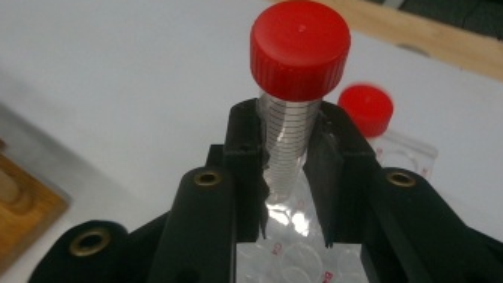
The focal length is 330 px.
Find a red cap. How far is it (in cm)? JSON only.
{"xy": [300, 33], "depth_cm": 5.6}
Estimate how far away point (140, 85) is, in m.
0.311
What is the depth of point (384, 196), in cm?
6.3
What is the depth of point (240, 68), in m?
0.323
